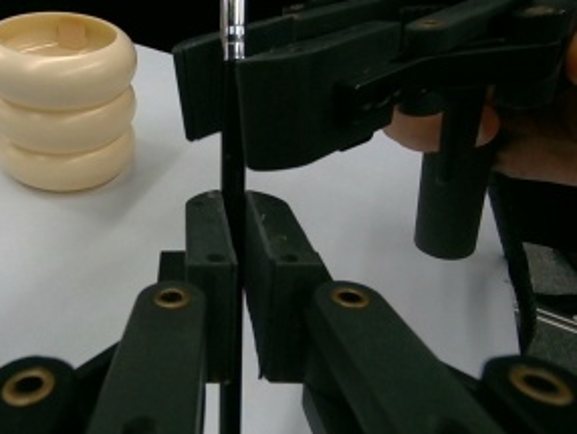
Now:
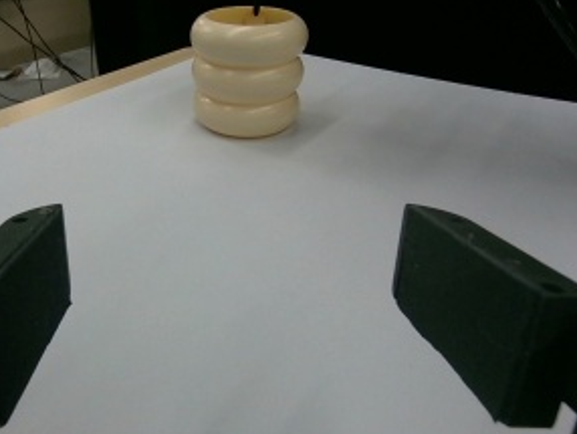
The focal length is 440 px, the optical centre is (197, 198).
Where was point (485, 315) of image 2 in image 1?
on the gripper
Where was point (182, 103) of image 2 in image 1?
out of view
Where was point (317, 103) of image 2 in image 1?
[160, 128]
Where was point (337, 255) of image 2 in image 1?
hidden
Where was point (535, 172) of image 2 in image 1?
[383, 220]
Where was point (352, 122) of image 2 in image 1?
[199, 155]
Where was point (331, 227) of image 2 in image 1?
hidden
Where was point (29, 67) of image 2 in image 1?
out of view
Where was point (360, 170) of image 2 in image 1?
hidden
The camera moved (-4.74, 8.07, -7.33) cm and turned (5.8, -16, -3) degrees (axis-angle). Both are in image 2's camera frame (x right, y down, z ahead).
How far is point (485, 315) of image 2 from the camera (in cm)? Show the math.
Same point in image 1: it moves with the camera, so can't triangulate
Estimated depth ~ 7.6 cm
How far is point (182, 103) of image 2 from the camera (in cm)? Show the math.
Same point in image 1: out of view, so can't triangulate
Estimated depth ~ 48.3 cm
